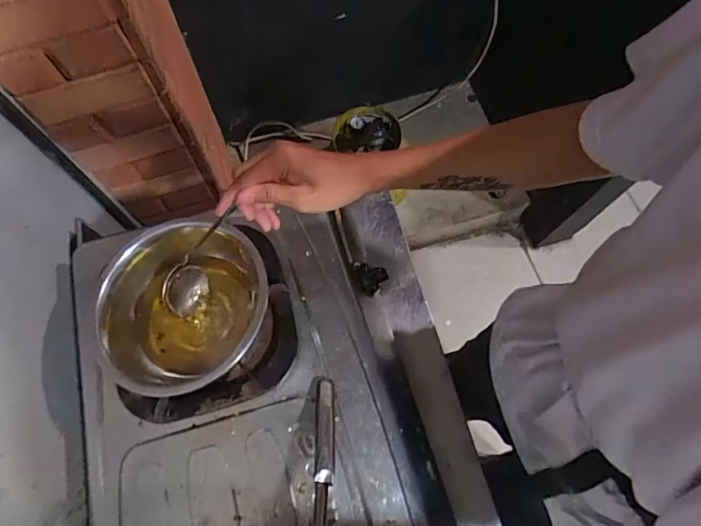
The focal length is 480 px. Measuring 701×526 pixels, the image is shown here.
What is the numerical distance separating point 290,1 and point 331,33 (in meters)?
0.165

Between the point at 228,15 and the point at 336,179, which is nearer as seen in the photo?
the point at 336,179

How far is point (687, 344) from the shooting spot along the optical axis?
0.937ft

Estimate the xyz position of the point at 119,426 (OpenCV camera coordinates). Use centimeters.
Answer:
(-26.3, 18.3, 54.2)

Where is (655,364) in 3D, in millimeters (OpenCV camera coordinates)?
(187, 60, 314)

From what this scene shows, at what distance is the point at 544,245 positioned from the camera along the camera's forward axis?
145.4 cm

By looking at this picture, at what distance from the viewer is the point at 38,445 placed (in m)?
0.511

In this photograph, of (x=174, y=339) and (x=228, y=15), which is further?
(x=228, y=15)

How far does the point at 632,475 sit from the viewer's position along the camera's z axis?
1.240ft

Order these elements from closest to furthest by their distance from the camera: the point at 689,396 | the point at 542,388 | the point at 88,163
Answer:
the point at 689,396 < the point at 542,388 < the point at 88,163

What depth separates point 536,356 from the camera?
0.500 meters

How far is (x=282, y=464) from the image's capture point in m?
0.532

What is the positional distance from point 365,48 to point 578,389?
1.167 metres

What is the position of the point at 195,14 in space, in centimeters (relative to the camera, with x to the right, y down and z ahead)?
(-41.0, -65.6, 118.2)

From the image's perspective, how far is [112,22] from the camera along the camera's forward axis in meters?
0.542

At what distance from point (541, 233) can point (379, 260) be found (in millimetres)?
893

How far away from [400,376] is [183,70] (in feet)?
3.016

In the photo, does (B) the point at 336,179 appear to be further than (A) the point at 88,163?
No

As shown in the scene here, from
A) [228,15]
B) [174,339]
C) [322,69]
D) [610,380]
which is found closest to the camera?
[610,380]

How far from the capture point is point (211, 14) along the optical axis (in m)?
1.180

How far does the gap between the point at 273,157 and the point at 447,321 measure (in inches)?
42.62

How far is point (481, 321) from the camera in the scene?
1.428 m

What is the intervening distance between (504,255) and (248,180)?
3.927ft
